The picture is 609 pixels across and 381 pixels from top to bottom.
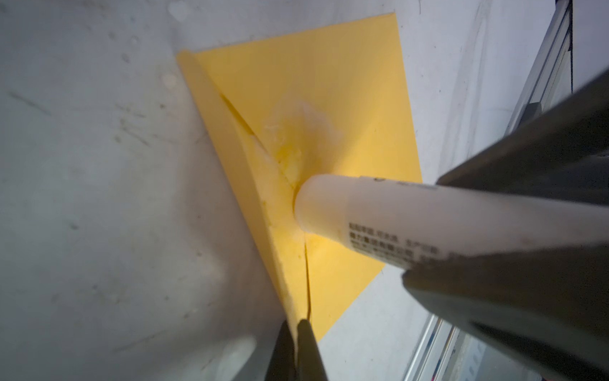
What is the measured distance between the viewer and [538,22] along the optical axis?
0.284 m

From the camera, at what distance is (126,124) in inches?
2.36

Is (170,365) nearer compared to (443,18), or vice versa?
(170,365)

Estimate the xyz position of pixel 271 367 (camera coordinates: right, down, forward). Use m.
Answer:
(-0.010, 0.048, 0.069)

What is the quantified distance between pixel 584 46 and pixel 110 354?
65.0cm

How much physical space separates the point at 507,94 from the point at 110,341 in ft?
1.077

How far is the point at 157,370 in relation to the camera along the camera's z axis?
0.226 feet

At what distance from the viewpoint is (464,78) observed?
0.586 feet

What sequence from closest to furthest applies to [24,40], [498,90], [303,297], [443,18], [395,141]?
1. [24,40]
2. [303,297]
3. [395,141]
4. [443,18]
5. [498,90]

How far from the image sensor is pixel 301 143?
9.1cm

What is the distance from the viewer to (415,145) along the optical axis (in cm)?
14.3

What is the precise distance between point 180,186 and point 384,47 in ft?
0.356

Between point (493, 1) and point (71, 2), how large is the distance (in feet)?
0.891

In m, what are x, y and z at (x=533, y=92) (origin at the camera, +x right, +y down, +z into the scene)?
(0.268, -0.107, 0.294)

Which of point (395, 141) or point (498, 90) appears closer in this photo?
point (395, 141)

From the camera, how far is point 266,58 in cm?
8.0

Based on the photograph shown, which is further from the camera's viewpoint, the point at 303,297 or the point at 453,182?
the point at 303,297

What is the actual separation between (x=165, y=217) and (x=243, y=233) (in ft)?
0.082

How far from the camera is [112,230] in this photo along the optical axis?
0.196ft

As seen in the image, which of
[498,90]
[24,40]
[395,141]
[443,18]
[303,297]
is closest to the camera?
[24,40]

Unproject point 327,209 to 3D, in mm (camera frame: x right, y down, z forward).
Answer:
(8, 6, 82)

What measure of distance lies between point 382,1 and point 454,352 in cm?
25.0

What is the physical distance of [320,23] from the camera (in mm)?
95
